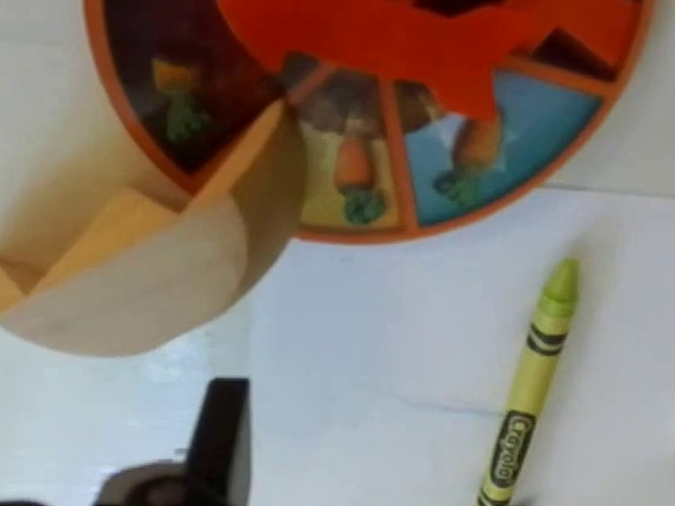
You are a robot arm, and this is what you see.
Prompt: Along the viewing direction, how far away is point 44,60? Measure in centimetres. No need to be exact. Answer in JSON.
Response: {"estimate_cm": 16}

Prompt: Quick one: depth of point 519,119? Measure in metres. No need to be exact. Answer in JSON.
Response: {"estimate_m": 0.17}

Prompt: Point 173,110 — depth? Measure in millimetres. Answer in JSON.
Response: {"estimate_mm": 160}

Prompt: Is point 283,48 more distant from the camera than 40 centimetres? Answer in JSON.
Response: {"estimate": false}

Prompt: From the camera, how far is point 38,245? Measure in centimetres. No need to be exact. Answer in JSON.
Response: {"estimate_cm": 18}

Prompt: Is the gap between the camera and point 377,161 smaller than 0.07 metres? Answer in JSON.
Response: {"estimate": false}

